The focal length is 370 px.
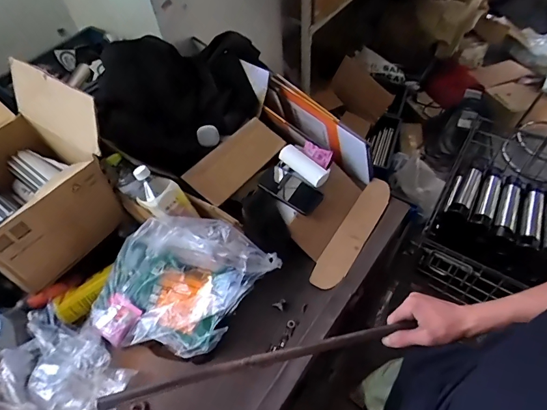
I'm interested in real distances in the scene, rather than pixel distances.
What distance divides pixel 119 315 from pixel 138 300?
0.148 feet

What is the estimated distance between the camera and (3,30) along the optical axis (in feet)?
4.592

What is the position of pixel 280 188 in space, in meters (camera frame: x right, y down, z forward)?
(0.021, -0.043, 0.977)

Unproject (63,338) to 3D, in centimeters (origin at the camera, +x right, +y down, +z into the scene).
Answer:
(-41.8, 26.6, 76.3)

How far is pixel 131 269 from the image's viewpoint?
792 mm

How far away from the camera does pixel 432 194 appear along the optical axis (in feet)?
6.238

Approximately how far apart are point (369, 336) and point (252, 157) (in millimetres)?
592

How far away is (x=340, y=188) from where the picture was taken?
0.983m

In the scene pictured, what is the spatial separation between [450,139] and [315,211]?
1617mm

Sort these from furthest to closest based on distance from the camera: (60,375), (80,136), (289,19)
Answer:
(289,19) > (80,136) > (60,375)

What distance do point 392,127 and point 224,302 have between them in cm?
181.0

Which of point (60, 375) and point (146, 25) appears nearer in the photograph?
point (60, 375)

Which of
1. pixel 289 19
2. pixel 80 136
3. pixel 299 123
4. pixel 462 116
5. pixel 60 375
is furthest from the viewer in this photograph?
pixel 462 116

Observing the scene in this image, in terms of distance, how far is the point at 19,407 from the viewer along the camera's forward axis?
0.686 m

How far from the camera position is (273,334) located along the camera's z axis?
82.9 centimetres

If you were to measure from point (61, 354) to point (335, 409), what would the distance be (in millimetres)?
990

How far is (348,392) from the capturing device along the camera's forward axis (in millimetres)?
1367

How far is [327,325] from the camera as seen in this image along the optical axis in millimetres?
811

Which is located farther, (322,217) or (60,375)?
(322,217)

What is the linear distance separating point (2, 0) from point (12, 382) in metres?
1.298

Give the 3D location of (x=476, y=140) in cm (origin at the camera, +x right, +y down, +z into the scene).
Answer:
(81.9, -25.8, 147.1)

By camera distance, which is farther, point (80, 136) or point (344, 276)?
point (344, 276)
